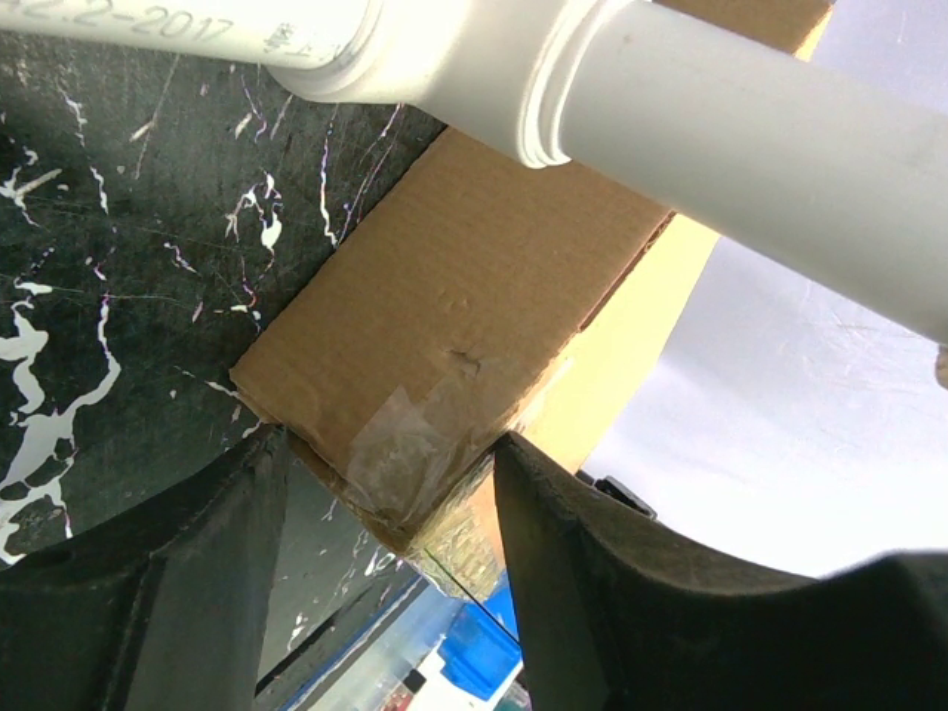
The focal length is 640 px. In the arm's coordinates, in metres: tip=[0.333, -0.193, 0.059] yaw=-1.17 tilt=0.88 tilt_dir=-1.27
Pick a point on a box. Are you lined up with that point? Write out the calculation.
Box: at (477, 325)
Going straight down, the gripper lands at: (388, 437)
Gap right in the image ≈ 0.030 m
Gap up in the image ≈ 0.014 m
Image right, in the arm's axes = (cos(yaw), sin(yaw)) = (cos(-1.17), sin(-1.17)) = (0.390, -0.921)
Image up, in the arm's axes = (-sin(yaw), cos(yaw)) = (0.921, 0.390)
Move = gap right × image right + gap up × image up = 0.030 × (0.390, -0.921) + 0.014 × (0.921, 0.390) = (0.025, -0.022) m
Target = tip + move = (0.333, -0.193) + (0.025, -0.022) = (0.358, -0.215) m
Length of the move = √(0.025² + (-0.022)²) = 0.033 m
Lined up (within 0.02 m)? 0.033 ≥ 0.02, so no
